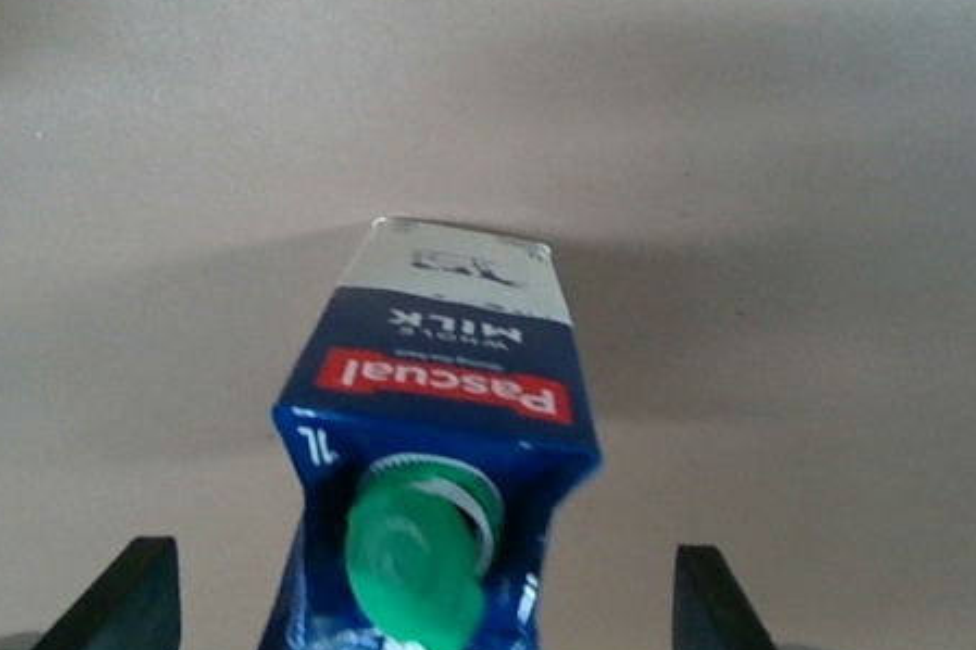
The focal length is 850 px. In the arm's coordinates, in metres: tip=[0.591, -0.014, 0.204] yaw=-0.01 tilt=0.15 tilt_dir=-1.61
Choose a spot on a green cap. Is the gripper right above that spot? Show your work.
Green cap: pixel (427, 514)
Spot straight below the gripper: (427, 590)
Gap right in the picture ≈ 0.000 m
Gap up in the picture ≈ 0.014 m
Picture right, in the arm's axes = (cos(yaw), sin(yaw)) = (cos(-0.01), sin(-0.01)) = (1.000, -0.010)
Picture up, in the arm's axes = (-sin(yaw), cos(yaw)) = (0.010, 1.000)
Move = gap right × picture right + gap up × picture up = 0.000 × (1.000, -0.010) + 0.014 × (0.010, 1.000) = (0.000, 0.014) m
Goal = tip + move = (0.591, -0.014) + (0.000, 0.014) = (0.591, 0.000) m
Length of the move = √(0.000² + 0.014²) = 0.014 m
Lined up (within 0.02 m)? 0.014 < 0.02, so yes
